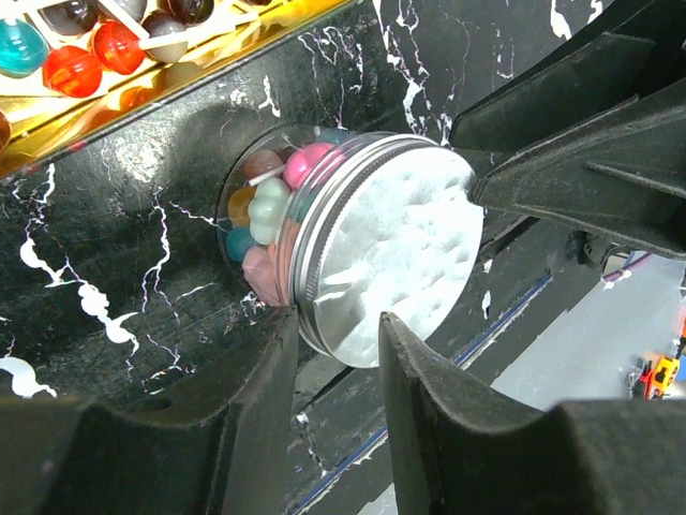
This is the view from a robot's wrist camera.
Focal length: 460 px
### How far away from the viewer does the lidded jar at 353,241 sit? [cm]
Its depth is about 14.3 cm.

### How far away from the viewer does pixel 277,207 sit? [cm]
Its depth is about 15.8 cm.

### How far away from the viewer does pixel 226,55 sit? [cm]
Its depth is about 16.1 cm.

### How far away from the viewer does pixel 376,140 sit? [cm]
Its depth is about 15.0 cm.

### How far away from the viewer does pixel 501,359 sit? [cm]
Its depth is about 38.6 cm.

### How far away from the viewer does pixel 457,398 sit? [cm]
Its depth is about 7.7 cm.

